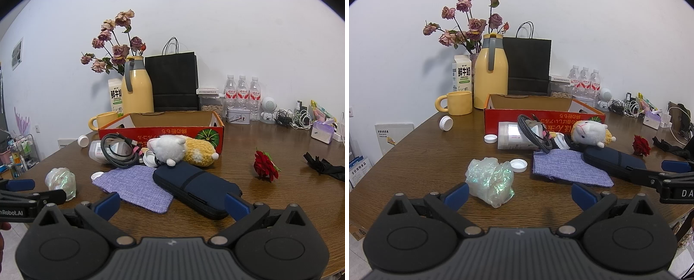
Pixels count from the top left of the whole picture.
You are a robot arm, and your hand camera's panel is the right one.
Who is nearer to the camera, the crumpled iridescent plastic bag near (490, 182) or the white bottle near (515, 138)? crumpled iridescent plastic bag
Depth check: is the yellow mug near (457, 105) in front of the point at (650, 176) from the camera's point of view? no
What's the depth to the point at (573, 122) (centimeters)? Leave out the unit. 39.3
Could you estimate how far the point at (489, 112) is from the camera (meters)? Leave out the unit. 0.353
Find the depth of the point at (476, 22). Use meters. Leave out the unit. 0.487
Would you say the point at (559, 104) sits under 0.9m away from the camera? yes
